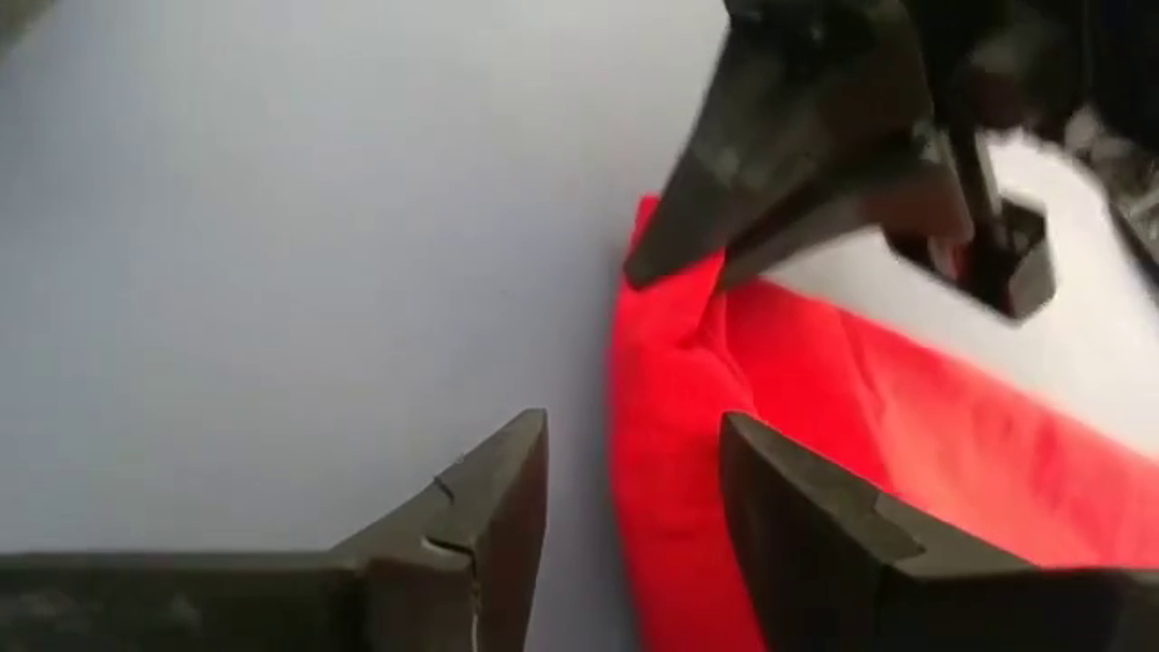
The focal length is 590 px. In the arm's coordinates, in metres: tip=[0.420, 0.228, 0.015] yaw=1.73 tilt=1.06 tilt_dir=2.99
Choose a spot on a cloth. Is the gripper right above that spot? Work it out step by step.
Cloth: pixel (984, 459)
Where the gripper would land: (574, 473)
Gap right in the image ≈ 0.147 m
Gap up in the image ≈ 0.029 m
Image right, in the arm's axes = (cos(yaw), sin(yaw)) = (cos(1.73), sin(1.73)) = (-0.159, 0.987)
Image up, in the arm's axes = (-sin(yaw), cos(yaw)) = (-0.987, -0.159)
Move = gap right * image right + gap up * image up = 0.147 * (-0.159, 0.987) + 0.029 * (-0.987, -0.159) = (-0.052, 0.140) m
Goal = tip + move = (0.420, 0.228) + (-0.052, 0.140) = (0.368, 0.368) m
Distance to move = sqrt((-0.052)^2 + 0.140^2) = 0.149 m
Lined up (within 0.02 m)? 0.149 >= 0.02, so no
